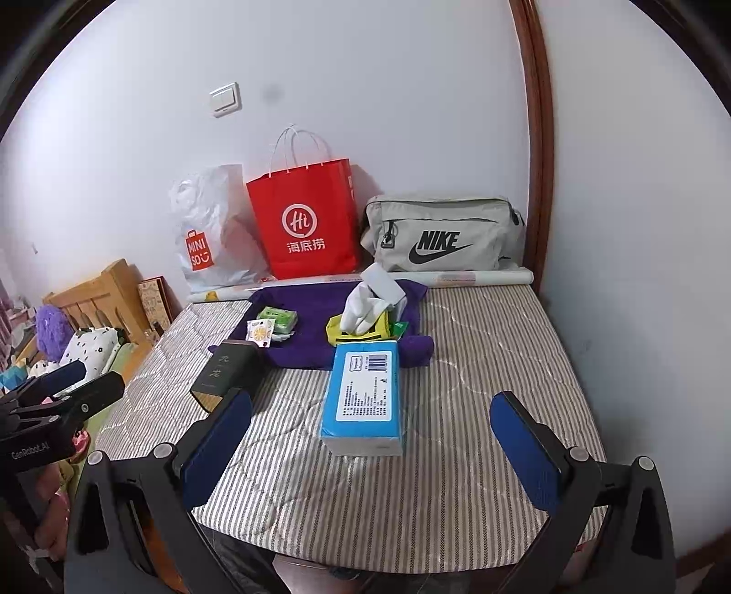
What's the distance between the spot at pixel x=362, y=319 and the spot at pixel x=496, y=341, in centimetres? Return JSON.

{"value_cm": 24.0}

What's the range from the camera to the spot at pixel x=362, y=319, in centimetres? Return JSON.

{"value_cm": 46.6}

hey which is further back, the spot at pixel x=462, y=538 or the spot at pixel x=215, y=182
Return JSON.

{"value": "spot at pixel x=215, y=182"}

